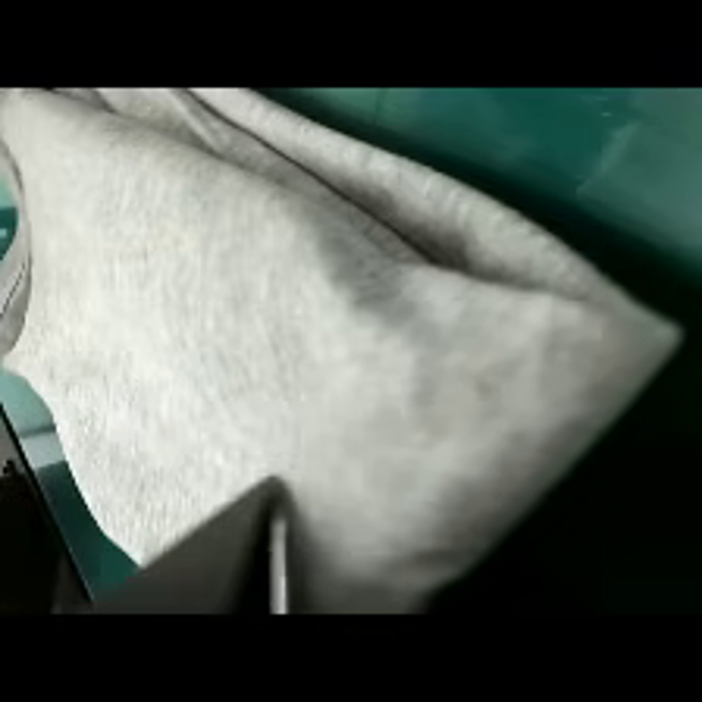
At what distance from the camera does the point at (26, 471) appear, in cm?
56.6

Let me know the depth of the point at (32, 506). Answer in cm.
56.9

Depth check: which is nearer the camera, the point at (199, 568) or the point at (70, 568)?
point at (199, 568)

